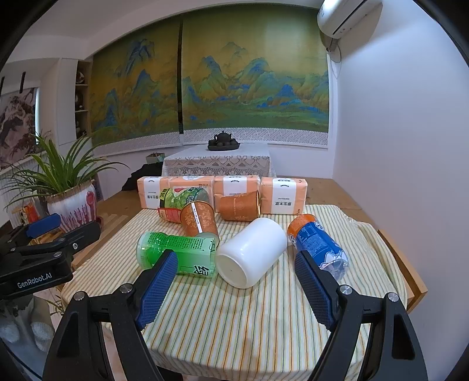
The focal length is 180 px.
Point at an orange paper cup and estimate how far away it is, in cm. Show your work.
Location: (243, 207)
Endpoints: (219, 212), (259, 205)
Apparent size = sqrt((259 - 219)**2 + (212 - 205)**2) = 41 px
Physical size ~ 9.0 cm
Depth = focal length * physical size / apparent size = 180 * 9.0 / 41 = 39.5 cm
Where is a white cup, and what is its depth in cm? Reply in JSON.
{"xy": [245, 257], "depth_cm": 21.3}
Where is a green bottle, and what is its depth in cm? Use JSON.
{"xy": [194, 251], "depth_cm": 23.6}
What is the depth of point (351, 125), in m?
1.171
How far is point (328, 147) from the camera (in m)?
1.565
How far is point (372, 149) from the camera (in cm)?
90.7
